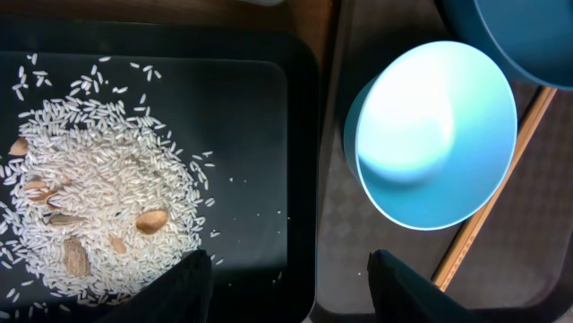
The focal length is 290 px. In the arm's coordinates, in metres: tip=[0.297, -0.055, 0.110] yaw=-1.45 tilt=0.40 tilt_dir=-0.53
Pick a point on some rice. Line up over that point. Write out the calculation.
Rice: pixel (98, 179)
Spot straight below the gripper: (246, 186)
Gap right in the image ~ -0.093 m
Gap up in the image ~ 0.009 m
Image right, in the arm's axes = (cos(yaw), sin(yaw)) = (cos(-1.45), sin(-1.45)) = (0.121, -0.993)
Image up, in the arm's axes = (-sin(yaw), cos(yaw)) = (0.993, 0.121)
Move = gap right * image right + gap up * image up = -0.093 * (0.121, -0.993) + 0.009 * (0.993, 0.121) = (-0.002, 0.093) m
Target = tip + move = (0.297, -0.055) + (-0.002, 0.093) = (0.295, 0.038) m
Length of the move = sqrt((-0.002)**2 + 0.093**2) = 0.093 m
Lined up before moving (within 0.02 m)? 0.093 >= 0.02, so no
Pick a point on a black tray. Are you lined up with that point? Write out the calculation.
Black tray: pixel (242, 117)
Spot straight below the gripper: (246, 186)
Gap right in the image ~ -0.003 m
Gap up in the image ~ 0.049 m
Image right, in the arm's axes = (cos(yaw), sin(yaw)) = (cos(-1.45), sin(-1.45)) = (0.121, -0.993)
Image up, in the arm's axes = (-sin(yaw), cos(yaw)) = (0.993, 0.121)
Move = gap right * image right + gap up * image up = -0.003 * (0.121, -0.993) + 0.049 * (0.993, 0.121) = (0.048, 0.009) m
Target = tip + move = (0.297, -0.055) + (0.048, 0.009) = (0.345, -0.046) m
Length of the move = sqrt(0.048**2 + 0.009**2) = 0.049 m
Lined up (within 0.02 m)? 0.049 >= 0.02, so no
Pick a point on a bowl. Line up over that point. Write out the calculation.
Bowl: pixel (433, 135)
Spot straight below the gripper: (246, 186)
Gap right in the image ~ 0.149 m
Gap up in the image ~ 0.037 m
Image right, in the arm's axes = (cos(yaw), sin(yaw)) = (cos(-1.45), sin(-1.45)) = (0.121, -0.993)
Image up, in the arm's axes = (-sin(yaw), cos(yaw)) = (0.993, 0.121)
Move = gap right * image right + gap up * image up = 0.149 * (0.121, -0.993) + 0.037 * (0.993, 0.121) = (0.055, -0.143) m
Target = tip + move = (0.297, -0.055) + (0.055, -0.143) = (0.352, -0.198) m
Length of the move = sqrt(0.055**2 + (-0.143)**2) = 0.153 m
Lined up before moving (within 0.02 m)? 0.153 >= 0.02, so no
